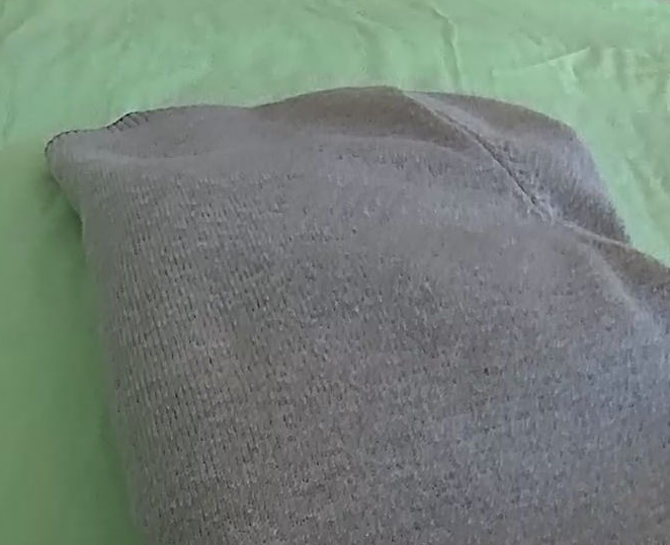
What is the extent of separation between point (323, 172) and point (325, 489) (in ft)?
0.42

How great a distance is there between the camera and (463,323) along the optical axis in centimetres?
18.7

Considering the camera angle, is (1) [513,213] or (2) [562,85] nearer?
(1) [513,213]

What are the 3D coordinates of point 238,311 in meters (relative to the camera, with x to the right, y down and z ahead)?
(-0.028, 0.011, 0.180)

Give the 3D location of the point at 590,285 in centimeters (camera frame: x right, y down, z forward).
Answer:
(9.0, 0.0, 20.6)

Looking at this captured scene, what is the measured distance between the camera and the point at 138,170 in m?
0.24

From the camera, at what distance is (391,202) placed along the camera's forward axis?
22.8 cm

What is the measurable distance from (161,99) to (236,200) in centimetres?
19.2

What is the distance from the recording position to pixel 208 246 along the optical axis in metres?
0.20

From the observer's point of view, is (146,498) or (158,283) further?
(158,283)

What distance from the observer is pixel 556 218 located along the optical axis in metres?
0.25

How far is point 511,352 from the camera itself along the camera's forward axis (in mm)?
182

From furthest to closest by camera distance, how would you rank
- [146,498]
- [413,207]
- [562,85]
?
[562,85] > [413,207] > [146,498]

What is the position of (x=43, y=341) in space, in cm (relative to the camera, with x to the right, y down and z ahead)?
(-11.5, 2.5, 22.7)

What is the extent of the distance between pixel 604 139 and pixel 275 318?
307mm

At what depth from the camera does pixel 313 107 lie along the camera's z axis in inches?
11.89

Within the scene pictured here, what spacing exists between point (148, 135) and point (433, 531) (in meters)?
0.23

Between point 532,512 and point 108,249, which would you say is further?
point 108,249

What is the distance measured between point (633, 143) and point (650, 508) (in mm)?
302

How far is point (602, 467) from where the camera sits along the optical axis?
16.3 centimetres

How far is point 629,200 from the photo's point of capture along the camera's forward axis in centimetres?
33.7

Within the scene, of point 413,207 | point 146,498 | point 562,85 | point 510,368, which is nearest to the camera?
point 146,498

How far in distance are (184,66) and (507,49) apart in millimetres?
247
